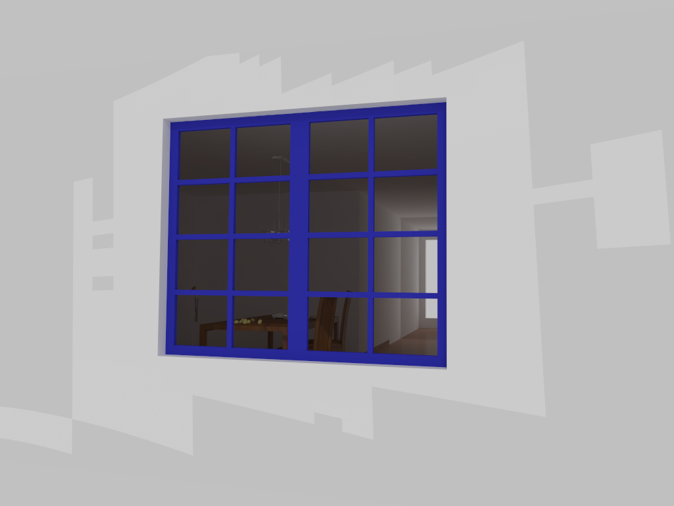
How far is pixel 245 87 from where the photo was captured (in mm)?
3410

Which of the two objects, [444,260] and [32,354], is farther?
[32,354]

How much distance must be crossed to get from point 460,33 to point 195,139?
316 centimetres

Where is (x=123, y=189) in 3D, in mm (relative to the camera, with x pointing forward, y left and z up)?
(3599, 1317, 392)

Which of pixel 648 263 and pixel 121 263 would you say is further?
pixel 121 263

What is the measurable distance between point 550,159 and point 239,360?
200 centimetres

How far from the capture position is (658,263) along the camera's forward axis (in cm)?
278

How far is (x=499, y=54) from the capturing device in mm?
3029

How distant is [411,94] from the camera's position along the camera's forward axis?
10.3ft

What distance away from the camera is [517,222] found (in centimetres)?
297

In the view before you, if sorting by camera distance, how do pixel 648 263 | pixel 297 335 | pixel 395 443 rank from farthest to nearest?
1. pixel 297 335
2. pixel 395 443
3. pixel 648 263

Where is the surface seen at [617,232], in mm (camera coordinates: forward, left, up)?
(2837, -1365, 98)

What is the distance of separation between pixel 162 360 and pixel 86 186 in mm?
1201

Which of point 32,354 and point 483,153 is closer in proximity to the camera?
point 483,153

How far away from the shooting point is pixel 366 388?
3.13 m

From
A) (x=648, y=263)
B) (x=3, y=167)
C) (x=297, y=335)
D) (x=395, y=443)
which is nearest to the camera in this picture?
(x=648, y=263)

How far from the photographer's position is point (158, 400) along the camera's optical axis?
3.46m

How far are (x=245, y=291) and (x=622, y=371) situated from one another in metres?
2.04

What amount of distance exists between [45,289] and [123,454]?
3.78 feet

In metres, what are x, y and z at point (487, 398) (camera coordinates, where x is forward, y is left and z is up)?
(2.96, -0.76, -0.74)

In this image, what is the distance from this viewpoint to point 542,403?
2.89 metres

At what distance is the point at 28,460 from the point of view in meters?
3.69

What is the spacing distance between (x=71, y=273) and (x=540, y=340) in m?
2.81
